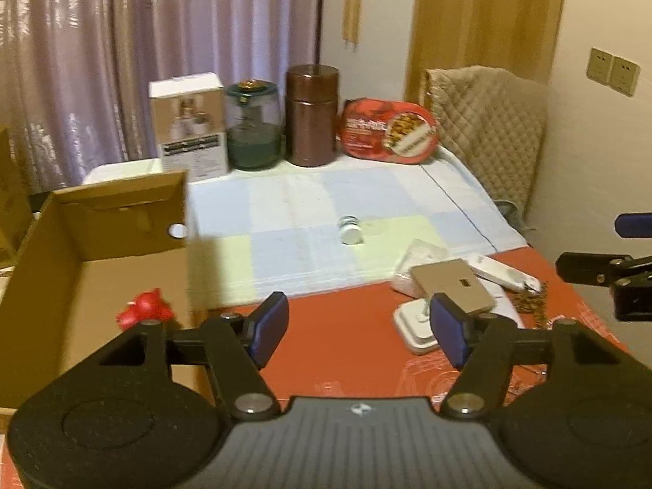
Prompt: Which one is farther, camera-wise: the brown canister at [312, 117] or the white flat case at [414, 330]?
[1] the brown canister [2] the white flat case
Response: 1

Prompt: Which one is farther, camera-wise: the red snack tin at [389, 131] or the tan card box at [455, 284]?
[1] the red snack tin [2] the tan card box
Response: 1

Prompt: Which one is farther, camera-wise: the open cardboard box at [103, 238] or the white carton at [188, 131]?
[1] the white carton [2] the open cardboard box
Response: 1

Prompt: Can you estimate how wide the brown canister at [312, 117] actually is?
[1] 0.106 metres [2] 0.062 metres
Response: 1

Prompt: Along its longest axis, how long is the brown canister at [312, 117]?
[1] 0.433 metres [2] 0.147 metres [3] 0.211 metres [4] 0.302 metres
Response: 3

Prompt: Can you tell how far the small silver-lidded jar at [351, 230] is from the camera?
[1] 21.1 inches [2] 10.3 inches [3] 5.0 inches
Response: 1

